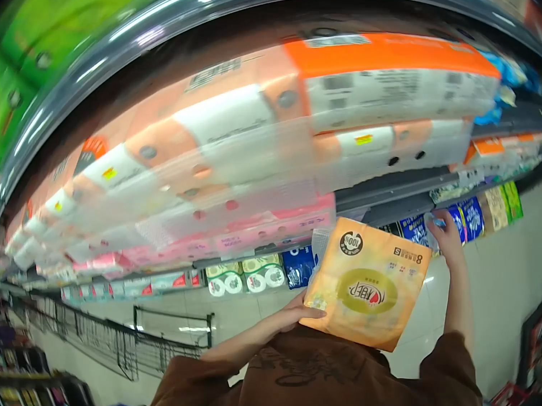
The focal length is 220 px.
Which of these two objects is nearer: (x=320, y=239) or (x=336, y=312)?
(x=336, y=312)

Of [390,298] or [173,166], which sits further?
[390,298]

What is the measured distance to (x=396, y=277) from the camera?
418 mm

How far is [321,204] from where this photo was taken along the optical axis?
1.472ft

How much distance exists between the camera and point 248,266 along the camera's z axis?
1.167 m

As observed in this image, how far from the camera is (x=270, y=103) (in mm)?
171

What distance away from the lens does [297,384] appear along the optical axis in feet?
0.724

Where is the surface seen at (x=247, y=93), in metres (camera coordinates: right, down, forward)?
(-0.018, -0.087, 0.159)

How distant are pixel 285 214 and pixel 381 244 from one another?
0.757ft

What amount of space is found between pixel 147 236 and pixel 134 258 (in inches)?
11.58

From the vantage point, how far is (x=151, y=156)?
0.189 meters

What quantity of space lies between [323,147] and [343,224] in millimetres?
278

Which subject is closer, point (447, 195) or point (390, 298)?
point (390, 298)

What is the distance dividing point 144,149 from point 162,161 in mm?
24

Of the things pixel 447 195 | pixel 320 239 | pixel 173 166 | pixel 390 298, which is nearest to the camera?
pixel 173 166

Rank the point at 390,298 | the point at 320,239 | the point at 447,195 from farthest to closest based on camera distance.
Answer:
the point at 447,195 → the point at 320,239 → the point at 390,298

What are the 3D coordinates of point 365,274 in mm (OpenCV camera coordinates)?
(209, 156, 436)

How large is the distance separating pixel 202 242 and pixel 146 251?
0.166 meters

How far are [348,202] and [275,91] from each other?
554mm

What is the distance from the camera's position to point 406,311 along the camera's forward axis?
394mm

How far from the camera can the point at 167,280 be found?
1.339 meters

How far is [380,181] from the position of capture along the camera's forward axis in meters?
0.593

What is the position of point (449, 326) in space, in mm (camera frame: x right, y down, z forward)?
(403, 269, 313)
